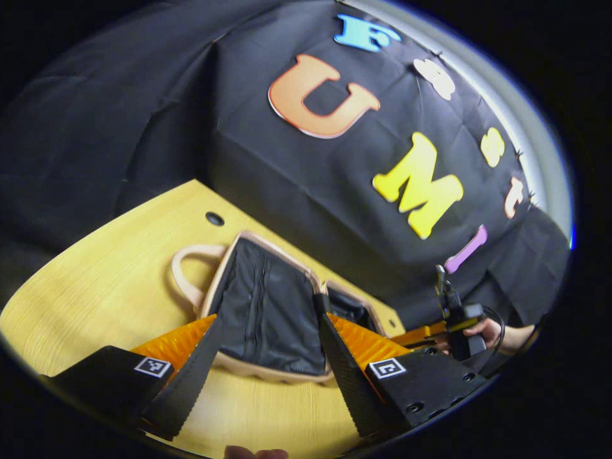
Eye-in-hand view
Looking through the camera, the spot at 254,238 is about 387 millimeters away.
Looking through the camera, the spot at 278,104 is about 437 millimeters away.
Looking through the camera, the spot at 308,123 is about 472 millimeters away.
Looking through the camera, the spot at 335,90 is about 432 millimeters away.
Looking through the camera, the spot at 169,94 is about 329 millimeters away.
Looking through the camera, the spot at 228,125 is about 445 millimeters away.
